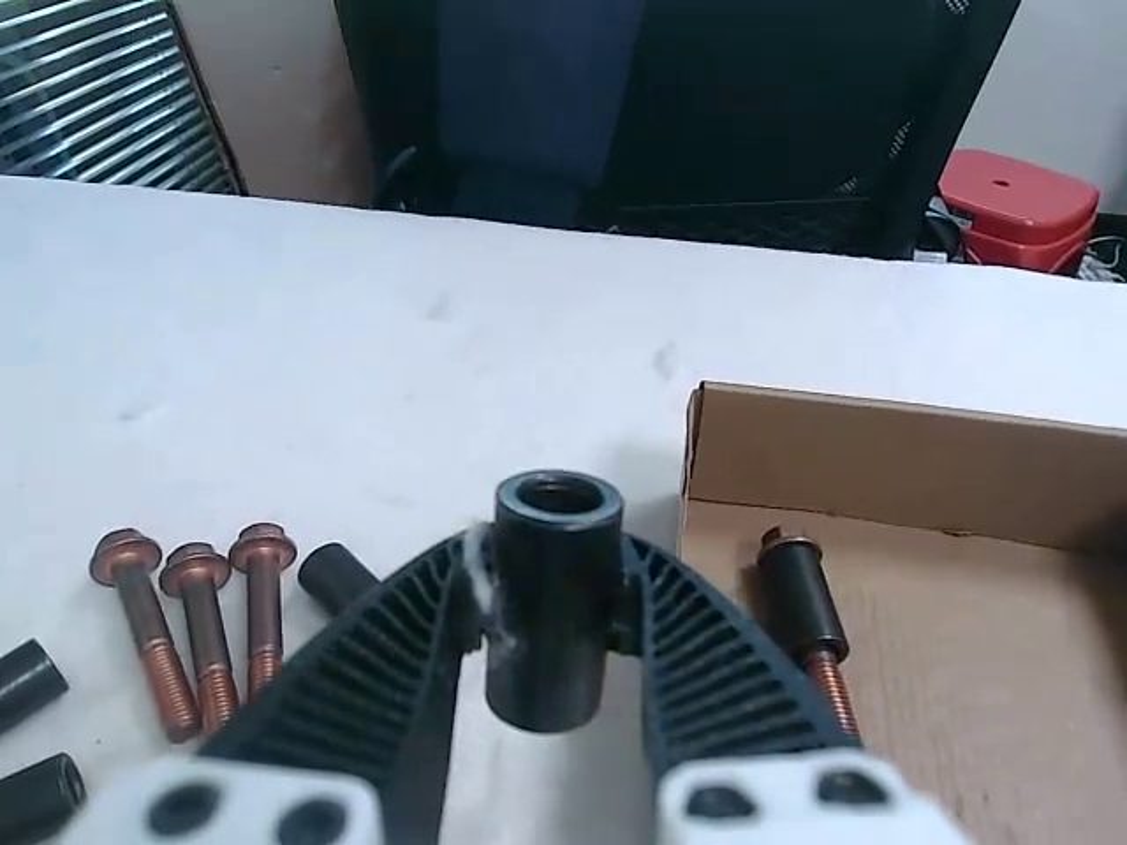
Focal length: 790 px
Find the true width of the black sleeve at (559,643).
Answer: About 2.2 centimetres across.
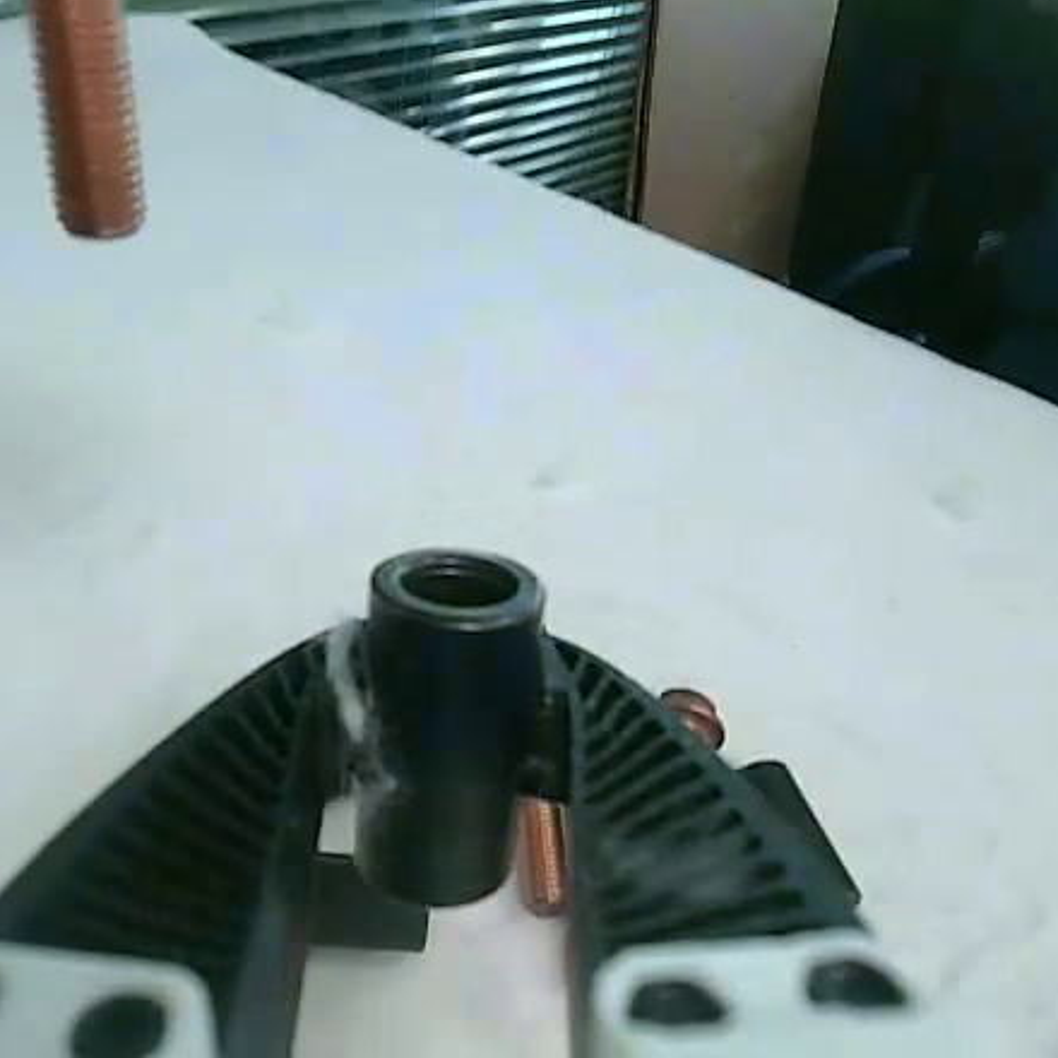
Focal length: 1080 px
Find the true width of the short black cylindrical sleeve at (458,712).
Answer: About 1.8 centimetres across.
